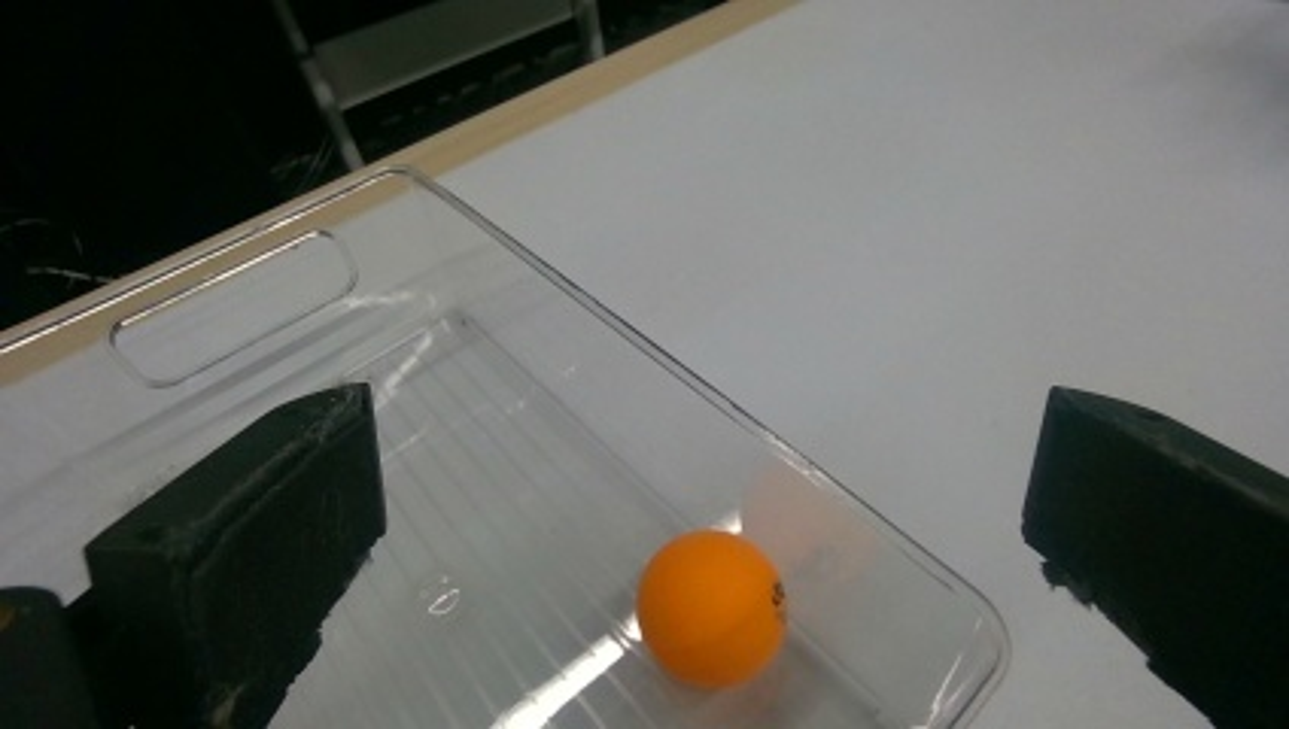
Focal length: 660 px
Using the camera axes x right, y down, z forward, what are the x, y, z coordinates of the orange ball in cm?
[1.7, 6.0, 16.4]
